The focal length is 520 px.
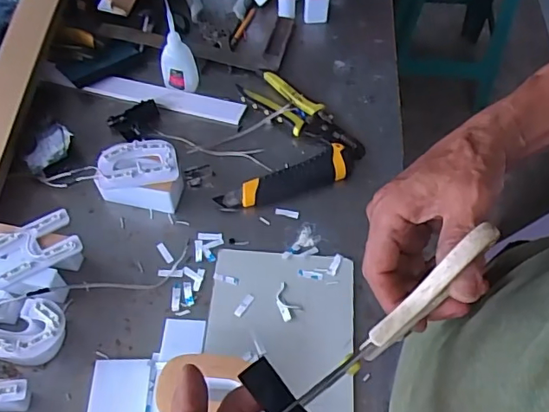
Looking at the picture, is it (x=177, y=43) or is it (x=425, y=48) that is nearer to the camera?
(x=177, y=43)

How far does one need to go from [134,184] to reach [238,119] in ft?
0.544

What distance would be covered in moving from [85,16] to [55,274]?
1.397 feet

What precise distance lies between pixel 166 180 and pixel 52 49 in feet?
0.906

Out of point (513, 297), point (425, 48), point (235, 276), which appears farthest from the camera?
point (425, 48)

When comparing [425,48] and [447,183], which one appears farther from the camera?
[425,48]

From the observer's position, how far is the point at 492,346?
0.280 m

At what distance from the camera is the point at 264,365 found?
27.2 centimetres

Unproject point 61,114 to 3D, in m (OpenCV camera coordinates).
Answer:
(-0.270, -0.116, 0.658)

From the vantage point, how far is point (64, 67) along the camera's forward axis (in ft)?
2.189

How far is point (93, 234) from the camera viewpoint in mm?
557

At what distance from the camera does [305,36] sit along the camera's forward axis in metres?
0.736

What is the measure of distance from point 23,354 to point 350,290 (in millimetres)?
300

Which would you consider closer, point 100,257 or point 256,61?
point 100,257

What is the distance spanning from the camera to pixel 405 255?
34.8 cm

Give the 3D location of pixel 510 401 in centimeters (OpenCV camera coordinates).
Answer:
(11.4, 9.4, 25.1)

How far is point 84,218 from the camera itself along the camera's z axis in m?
0.569

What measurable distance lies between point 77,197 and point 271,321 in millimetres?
264

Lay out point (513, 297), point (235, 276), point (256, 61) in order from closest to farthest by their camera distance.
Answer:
point (513, 297) → point (235, 276) → point (256, 61)

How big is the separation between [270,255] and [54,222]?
0.712 feet

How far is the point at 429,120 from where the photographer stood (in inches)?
66.13

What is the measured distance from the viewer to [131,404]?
1.510 ft

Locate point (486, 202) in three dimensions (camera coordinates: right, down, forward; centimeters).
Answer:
(12.1, -0.2, 29.8)
